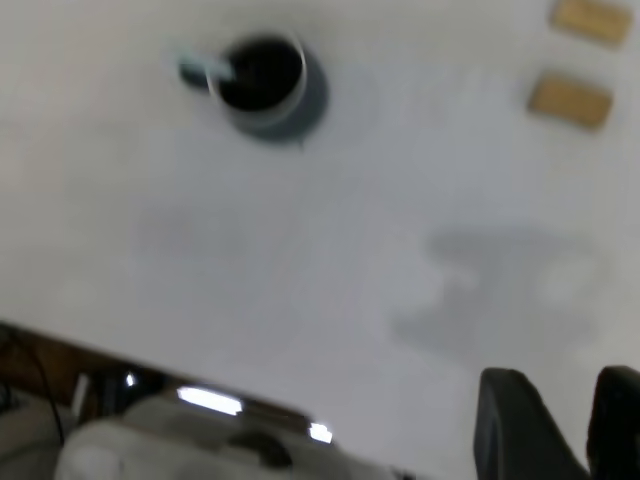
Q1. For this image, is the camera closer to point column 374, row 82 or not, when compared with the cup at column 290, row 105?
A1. No.

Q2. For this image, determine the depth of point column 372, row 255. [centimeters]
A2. 56.0 centimeters.

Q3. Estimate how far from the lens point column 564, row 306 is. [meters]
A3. 0.531 meters.

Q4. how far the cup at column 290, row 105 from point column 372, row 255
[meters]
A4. 0.157 meters.

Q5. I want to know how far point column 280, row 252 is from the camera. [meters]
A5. 0.574 meters.

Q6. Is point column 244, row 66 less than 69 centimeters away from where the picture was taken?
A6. Yes.

